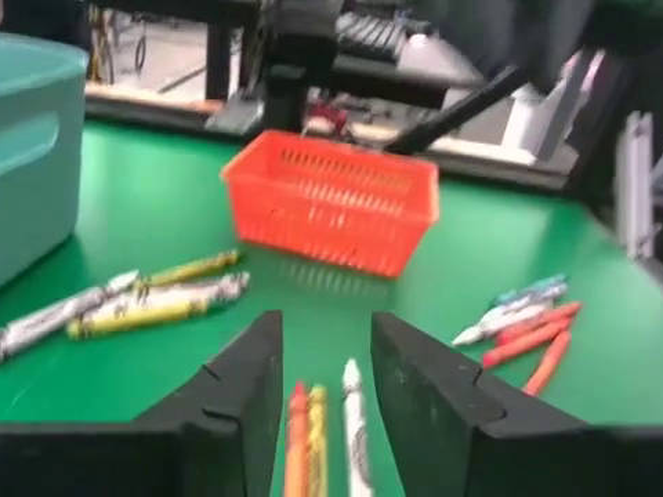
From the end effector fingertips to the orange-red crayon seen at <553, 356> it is 22.3 centimeters.
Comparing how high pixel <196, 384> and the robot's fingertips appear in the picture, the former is lower.
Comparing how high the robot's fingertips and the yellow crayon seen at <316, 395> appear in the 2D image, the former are higher.
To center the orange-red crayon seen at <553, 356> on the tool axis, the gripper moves 15.0 centimeters right and 9.6 centimeters down.
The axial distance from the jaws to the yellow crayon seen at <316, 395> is 8.9 centimeters.
